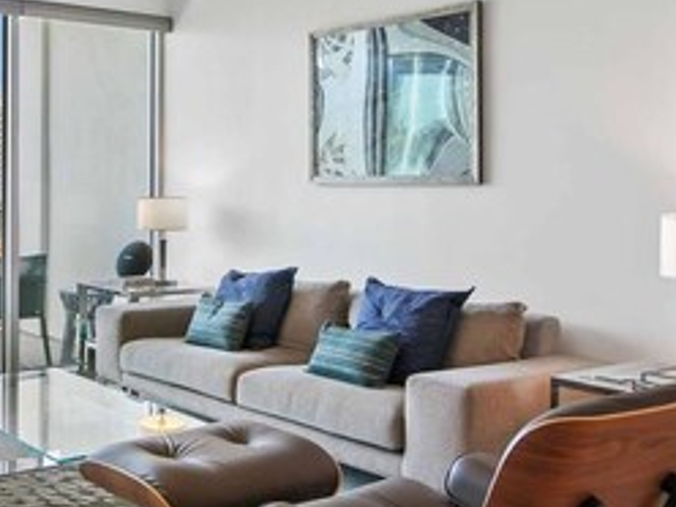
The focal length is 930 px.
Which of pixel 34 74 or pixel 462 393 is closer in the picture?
pixel 462 393

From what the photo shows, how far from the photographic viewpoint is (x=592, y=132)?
428cm

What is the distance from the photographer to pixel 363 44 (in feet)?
17.1

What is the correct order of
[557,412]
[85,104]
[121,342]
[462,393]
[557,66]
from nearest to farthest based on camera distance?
[557,412] → [462,393] → [557,66] → [121,342] → [85,104]

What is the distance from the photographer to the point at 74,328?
248 inches

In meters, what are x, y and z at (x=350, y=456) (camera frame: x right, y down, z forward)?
(0.03, 0.85, 4.05)

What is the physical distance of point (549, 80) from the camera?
14.5 feet

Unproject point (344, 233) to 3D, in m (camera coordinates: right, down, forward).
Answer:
(0.02, -0.12, 5.38)

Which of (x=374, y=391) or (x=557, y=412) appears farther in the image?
(x=374, y=391)

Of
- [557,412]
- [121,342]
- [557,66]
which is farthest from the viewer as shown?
[121,342]

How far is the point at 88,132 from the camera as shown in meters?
6.41

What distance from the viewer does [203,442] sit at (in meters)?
3.20

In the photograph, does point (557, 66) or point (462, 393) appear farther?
point (557, 66)

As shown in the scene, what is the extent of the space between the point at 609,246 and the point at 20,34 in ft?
12.7

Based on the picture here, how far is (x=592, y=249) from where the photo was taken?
430 centimetres

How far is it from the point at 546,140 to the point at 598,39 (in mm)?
492

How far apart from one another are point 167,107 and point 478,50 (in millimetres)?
2740

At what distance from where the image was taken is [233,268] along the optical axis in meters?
6.12

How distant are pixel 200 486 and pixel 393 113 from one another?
2.80 meters

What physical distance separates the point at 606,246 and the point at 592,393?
88 centimetres

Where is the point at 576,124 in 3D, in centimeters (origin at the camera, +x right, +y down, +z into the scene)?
(102, -58, 434)

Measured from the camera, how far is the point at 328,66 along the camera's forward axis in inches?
212

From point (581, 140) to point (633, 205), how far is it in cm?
38
